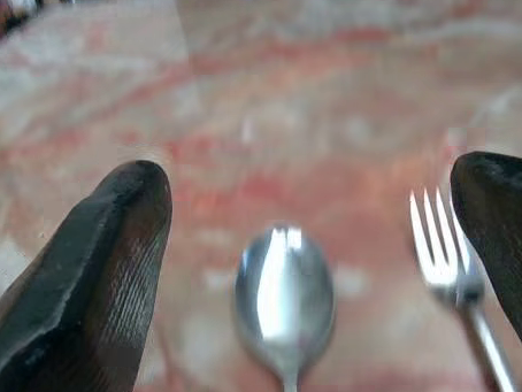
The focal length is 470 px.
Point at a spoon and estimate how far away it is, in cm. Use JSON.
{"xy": [284, 299], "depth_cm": 18.0}
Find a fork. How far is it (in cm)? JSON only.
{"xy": [447, 251], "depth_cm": 20.7}
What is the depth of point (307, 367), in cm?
17.0
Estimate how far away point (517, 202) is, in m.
0.078
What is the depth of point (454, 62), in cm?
39.3
